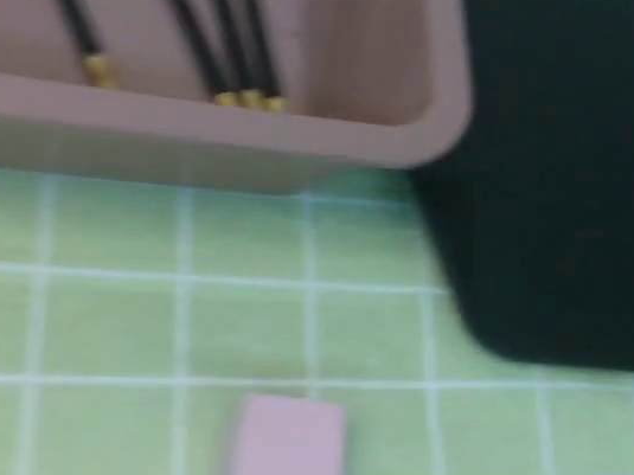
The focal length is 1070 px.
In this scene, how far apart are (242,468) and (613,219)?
0.767 ft

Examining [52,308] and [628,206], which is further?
[628,206]

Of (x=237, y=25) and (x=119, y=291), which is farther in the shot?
(x=237, y=25)

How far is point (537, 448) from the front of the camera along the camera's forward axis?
1.377ft

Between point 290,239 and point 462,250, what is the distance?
69 millimetres

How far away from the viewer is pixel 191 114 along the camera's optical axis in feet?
1.084

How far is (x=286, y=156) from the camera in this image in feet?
1.126

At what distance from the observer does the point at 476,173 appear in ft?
1.513

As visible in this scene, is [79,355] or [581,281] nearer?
[79,355]

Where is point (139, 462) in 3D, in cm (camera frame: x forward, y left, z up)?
(36.5, 5.7, -7.4)

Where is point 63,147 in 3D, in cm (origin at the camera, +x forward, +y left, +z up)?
(37.1, 8.3, 3.0)

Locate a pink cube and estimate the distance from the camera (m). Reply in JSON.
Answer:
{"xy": [283, 457], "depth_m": 0.346}

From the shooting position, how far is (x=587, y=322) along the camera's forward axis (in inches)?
17.86

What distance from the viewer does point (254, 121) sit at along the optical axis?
1.105 ft

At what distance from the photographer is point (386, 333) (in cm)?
42.1

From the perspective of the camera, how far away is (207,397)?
384 mm

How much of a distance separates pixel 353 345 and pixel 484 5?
0.205 m

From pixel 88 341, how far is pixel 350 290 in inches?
3.98
